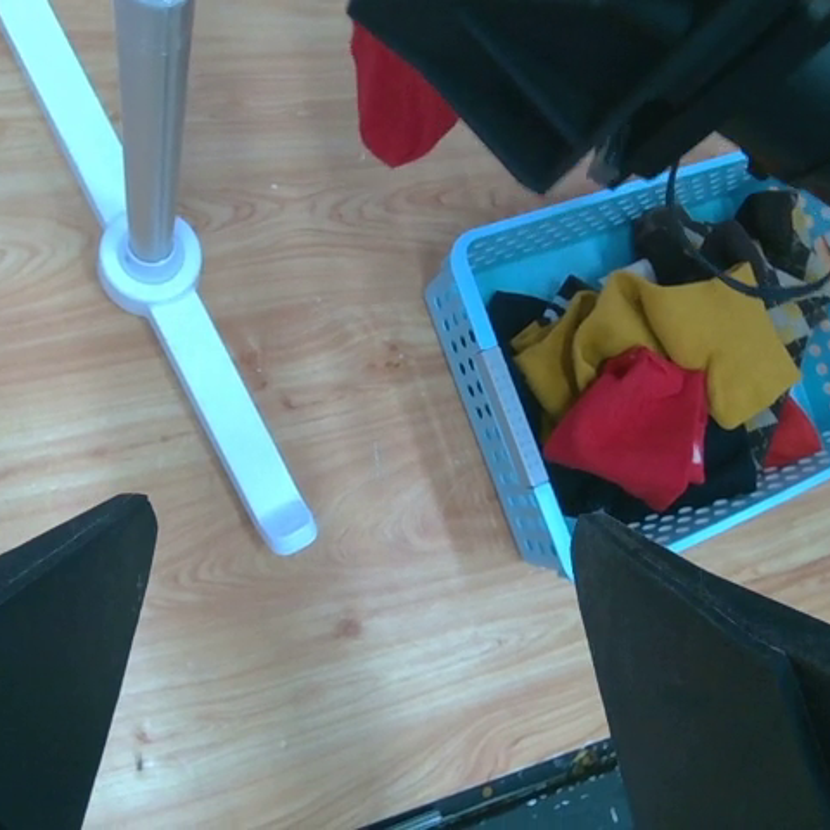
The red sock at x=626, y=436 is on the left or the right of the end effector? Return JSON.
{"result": "right"}
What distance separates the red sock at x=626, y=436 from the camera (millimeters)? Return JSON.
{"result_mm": 439}
